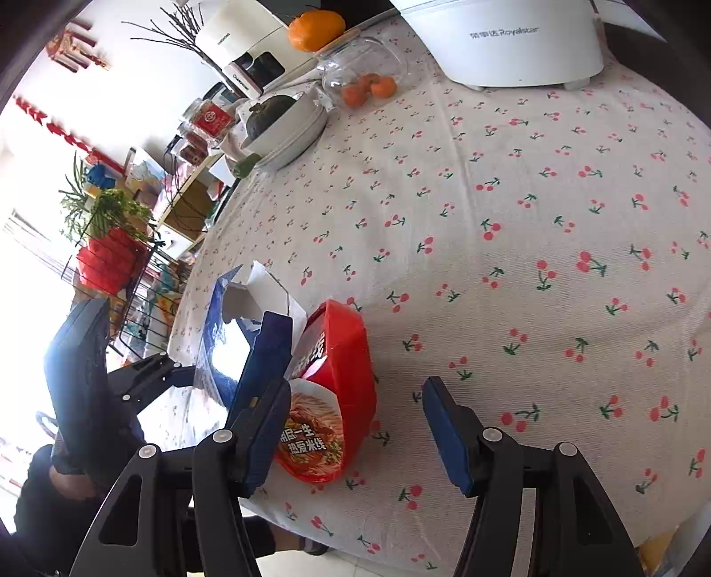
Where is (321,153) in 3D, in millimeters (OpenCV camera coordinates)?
(-49, -222, 334)

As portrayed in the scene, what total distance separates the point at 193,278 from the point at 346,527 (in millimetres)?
456

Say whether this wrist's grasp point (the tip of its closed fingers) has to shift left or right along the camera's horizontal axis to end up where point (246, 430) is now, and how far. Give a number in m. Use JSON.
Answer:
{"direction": "left", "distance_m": 0.037}

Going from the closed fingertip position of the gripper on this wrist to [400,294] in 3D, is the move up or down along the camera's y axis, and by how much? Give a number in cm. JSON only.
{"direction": "up", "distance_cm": 4.7}

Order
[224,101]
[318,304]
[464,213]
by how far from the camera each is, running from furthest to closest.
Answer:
[224,101], [318,304], [464,213]

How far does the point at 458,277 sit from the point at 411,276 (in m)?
0.031

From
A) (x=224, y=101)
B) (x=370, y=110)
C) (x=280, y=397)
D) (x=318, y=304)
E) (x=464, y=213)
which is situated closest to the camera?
(x=280, y=397)

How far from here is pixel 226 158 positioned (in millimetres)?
578

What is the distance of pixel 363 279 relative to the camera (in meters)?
0.190

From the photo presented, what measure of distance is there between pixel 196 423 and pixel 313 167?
1.142 feet

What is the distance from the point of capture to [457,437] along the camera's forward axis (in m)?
0.078

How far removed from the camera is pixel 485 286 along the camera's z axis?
0.442 feet

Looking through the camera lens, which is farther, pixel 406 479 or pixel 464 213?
pixel 464 213

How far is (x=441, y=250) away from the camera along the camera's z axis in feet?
0.529

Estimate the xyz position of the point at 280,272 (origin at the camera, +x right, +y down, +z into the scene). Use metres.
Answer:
(-0.075, -0.039, 0.259)

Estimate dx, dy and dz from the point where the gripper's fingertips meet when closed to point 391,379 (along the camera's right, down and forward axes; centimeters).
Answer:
(1.8, 0.0, 1.6)

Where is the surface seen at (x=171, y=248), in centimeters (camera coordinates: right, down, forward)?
(-100.1, -34.3, 120.4)

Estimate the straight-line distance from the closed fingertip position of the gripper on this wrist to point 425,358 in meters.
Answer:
0.038

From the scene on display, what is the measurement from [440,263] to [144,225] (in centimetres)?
75.4

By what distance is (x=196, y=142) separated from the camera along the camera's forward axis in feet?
2.074

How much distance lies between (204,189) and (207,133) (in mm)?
438

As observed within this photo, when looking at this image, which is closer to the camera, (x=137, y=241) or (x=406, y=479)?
(x=406, y=479)

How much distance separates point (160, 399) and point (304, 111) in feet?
1.597

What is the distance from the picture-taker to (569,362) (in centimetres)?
9.3

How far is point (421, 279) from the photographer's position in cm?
16.1

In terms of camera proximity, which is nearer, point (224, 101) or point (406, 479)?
point (406, 479)

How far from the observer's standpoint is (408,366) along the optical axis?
0.143 metres
